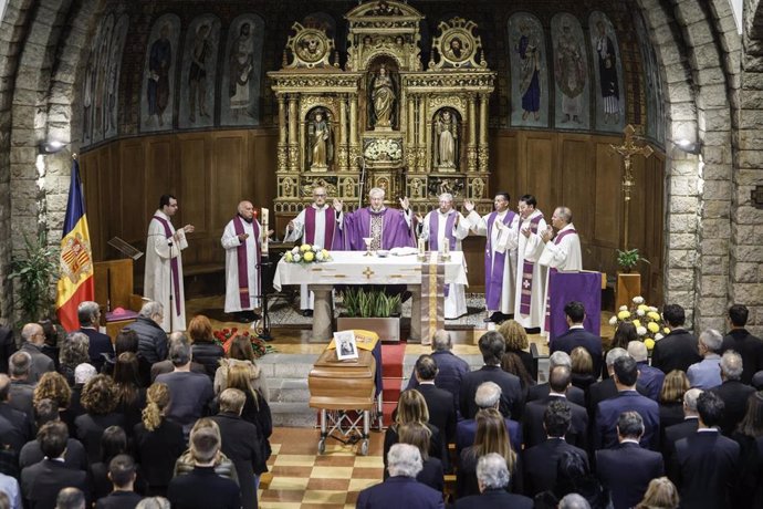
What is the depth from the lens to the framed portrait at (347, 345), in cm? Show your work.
Opposite edges: (343, 330), (348, 360)
Physical size across the view ≈ 30.2 cm
Size in the image = √((348 − 343)² + (360 − 330)²) = 30 px
Focal length ≈ 1300 px
Depth = focal length × physical size ÷ size in the image = 1300 × 30.2 ÷ 30 = 1308.7 cm
